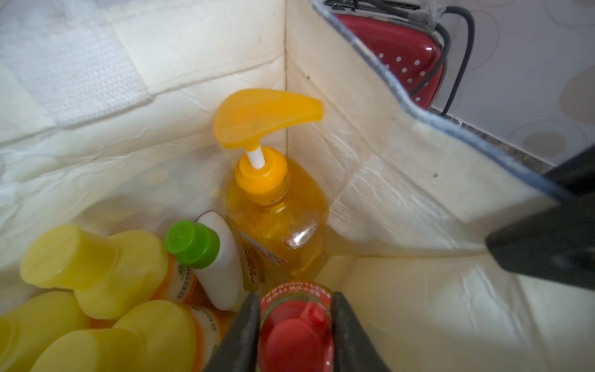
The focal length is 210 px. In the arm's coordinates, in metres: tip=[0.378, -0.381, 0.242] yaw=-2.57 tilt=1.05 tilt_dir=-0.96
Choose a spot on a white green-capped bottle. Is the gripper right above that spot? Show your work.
White green-capped bottle: at (219, 257)
Spot straight below the gripper: (295, 303)
Error right in the image: about -0.065 m
Error up in the image: about 0.036 m
Image right, in the arm's axes = (cos(yaw), sin(yaw)) = (cos(-2.57), sin(-2.57)) = (-0.841, -0.541)
Image up, in the arm's axes = (-sin(yaw), cos(yaw)) = (0.541, -0.841)
Move = error right * image right + error up * image up = -0.065 * (-0.841, -0.541) + 0.036 * (0.541, -0.841) = (0.074, 0.005) m
Goal = tip + move = (0.378, -0.381) + (0.074, 0.005) = (0.452, -0.376) m
Distance to move = sqrt(0.074^2 + 0.005^2) = 0.074 m
Lined up (within 0.02 m)? 0.074 >= 0.02, so no
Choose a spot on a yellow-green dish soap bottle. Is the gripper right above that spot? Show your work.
Yellow-green dish soap bottle: at (294, 338)
Spot straight below the gripper: (295, 303)
Error right in the image: about 0.001 m
Error up in the image: about -0.013 m
Image right, in the arm's axes = (cos(yaw), sin(yaw)) = (cos(-2.57), sin(-2.57)) = (-0.841, -0.541)
Image up, in the arm's axes = (-sin(yaw), cos(yaw)) = (0.541, -0.841)
Move = error right * image right + error up * image up = 0.001 * (-0.841, -0.541) + (-0.013) * (0.541, -0.841) = (-0.008, 0.010) m
Goal = tip + move = (0.378, -0.381) + (-0.008, 0.010) = (0.370, -0.371) m
Distance to move = sqrt((-0.008)^2 + 0.010^2) = 0.013 m
Lined up (within 0.02 m)? 0.013 < 0.02, so yes
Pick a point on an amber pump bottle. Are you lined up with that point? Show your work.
Amber pump bottle: at (277, 212)
Spot straight below the gripper: (295, 303)
Error right in the image: about -0.016 m
Error up in the image: about 0.060 m
Image right, in the arm's axes = (cos(yaw), sin(yaw)) = (cos(-2.57), sin(-2.57)) = (-0.841, -0.541)
Image up, in the arm's axes = (-sin(yaw), cos(yaw)) = (0.541, -0.841)
Move = error right * image right + error up * image up = -0.016 * (-0.841, -0.541) + 0.060 * (0.541, -0.841) = (0.046, -0.042) m
Goal = tip + move = (0.378, -0.381) + (0.046, -0.042) = (0.424, -0.423) m
Distance to move = sqrt(0.046^2 + (-0.042)^2) = 0.062 m
Lined up (within 0.02 m)? 0.062 >= 0.02, so no
